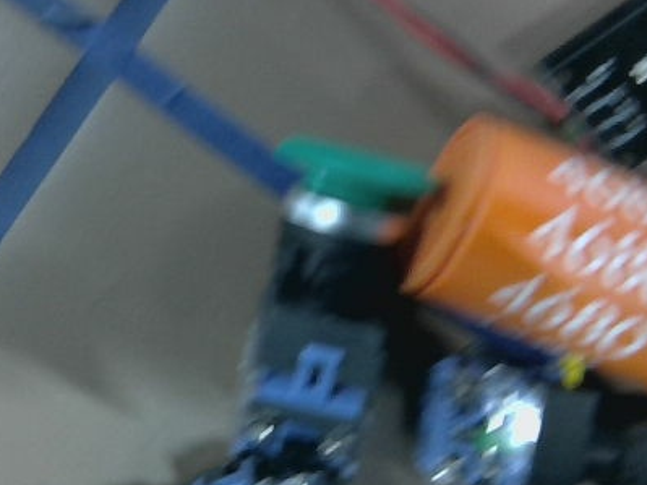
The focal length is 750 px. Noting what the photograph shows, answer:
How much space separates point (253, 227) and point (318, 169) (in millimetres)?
29

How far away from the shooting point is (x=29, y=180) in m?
0.193

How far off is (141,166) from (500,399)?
0.107 meters

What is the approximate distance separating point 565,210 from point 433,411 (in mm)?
61

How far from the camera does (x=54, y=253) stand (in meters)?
0.195

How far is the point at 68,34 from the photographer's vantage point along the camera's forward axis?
191 mm

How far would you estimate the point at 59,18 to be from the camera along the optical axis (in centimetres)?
19.0

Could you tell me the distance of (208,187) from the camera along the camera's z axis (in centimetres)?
19.6

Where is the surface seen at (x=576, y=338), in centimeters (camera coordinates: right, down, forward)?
(5.7, 2.2, 17.4)

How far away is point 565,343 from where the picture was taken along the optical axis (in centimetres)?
17.5

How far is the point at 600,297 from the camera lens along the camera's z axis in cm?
16.8

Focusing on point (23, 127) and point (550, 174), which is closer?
point (550, 174)

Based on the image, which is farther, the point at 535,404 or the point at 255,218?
the point at 255,218

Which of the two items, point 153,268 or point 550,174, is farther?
point 153,268

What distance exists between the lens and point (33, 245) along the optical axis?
0.636ft

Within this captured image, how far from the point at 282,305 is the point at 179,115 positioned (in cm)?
5.7

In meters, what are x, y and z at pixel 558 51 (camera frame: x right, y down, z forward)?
(0.059, -0.048, 0.192)

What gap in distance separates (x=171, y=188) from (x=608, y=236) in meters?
0.106

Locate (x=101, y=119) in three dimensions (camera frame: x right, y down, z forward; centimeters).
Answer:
(-5.8, -3.2, 19.3)

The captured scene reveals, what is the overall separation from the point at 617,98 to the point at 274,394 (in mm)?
112

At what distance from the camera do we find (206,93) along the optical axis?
0.636 ft
